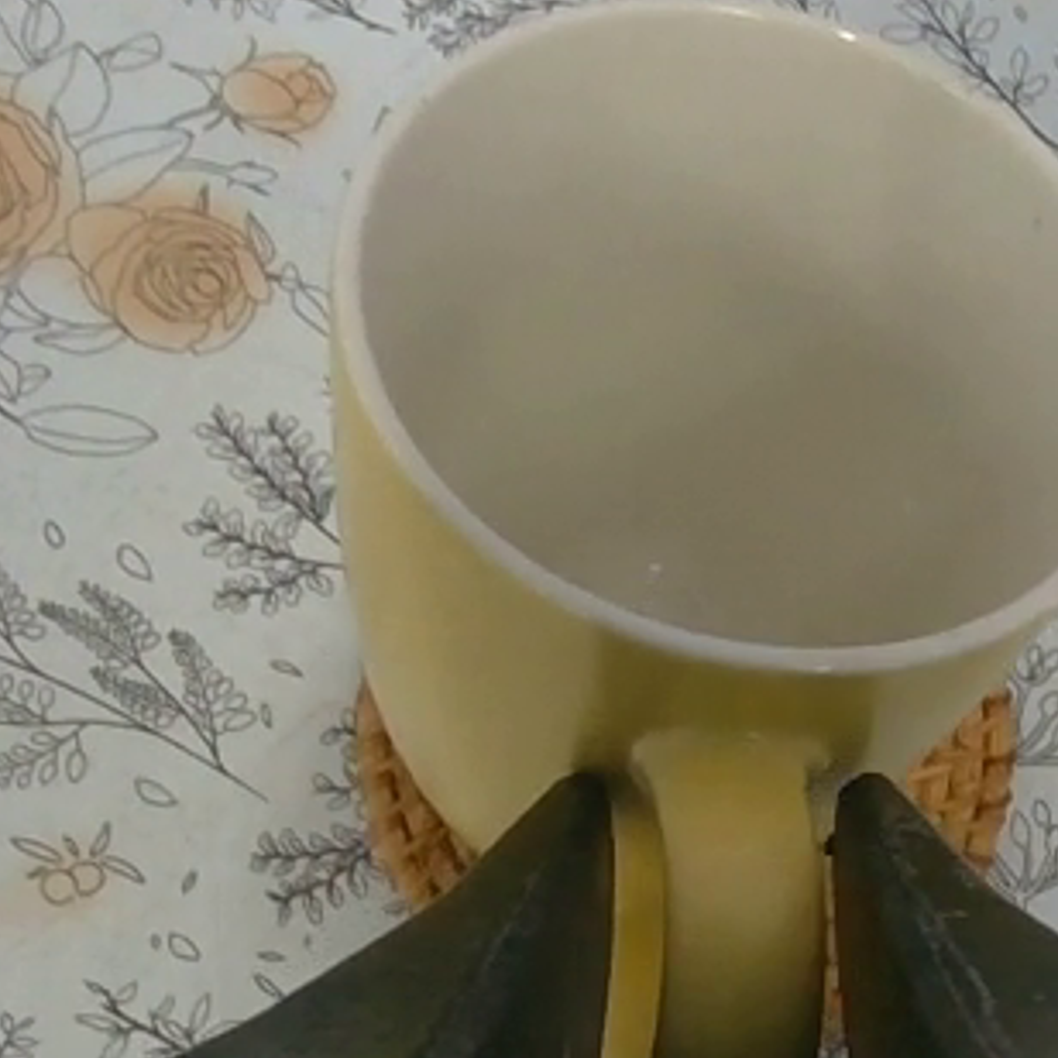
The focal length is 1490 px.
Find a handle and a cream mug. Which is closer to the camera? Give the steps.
Handle: pixel (719, 863), depth ~ 12.7 cm
Cream mug: pixel (750, 352), depth ~ 18.9 cm
Depths: 12.7 < 18.9
Closer: handle
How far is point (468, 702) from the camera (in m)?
0.145
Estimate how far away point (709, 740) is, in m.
0.136
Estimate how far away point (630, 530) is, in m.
0.212
